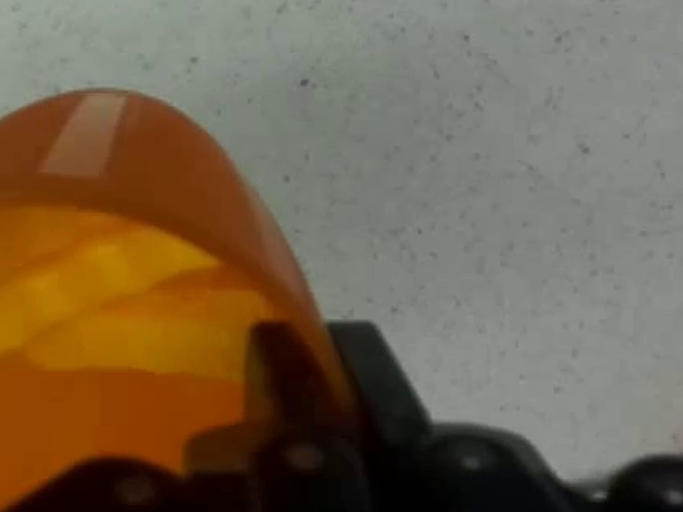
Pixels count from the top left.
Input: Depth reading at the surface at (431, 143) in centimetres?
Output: It's roughly 37.8 centimetres from the lens.
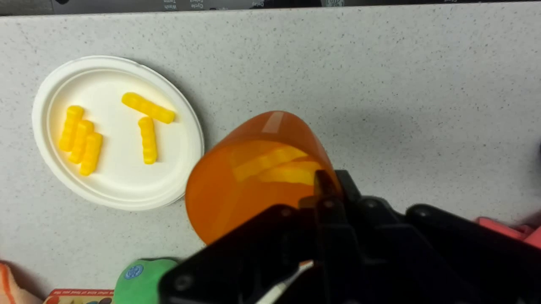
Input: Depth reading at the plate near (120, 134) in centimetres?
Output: It's roughly 34.1 centimetres from the lens.
